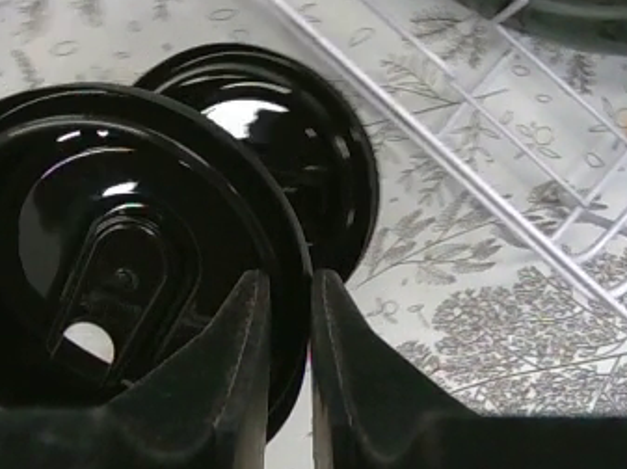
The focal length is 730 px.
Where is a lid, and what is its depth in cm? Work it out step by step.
Location: (280, 107)
Endpoints: (198, 48), (372, 226)
Size in the image = √((372 - 198)² + (226 - 48)²) = 249 px
Actual size ≈ 7.3 cm
Depth = focal length · actual size / size in the image = 730 · 7.3 / 249 = 21.4 cm
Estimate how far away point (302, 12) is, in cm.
30.5
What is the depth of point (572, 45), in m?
0.257
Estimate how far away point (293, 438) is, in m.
0.309
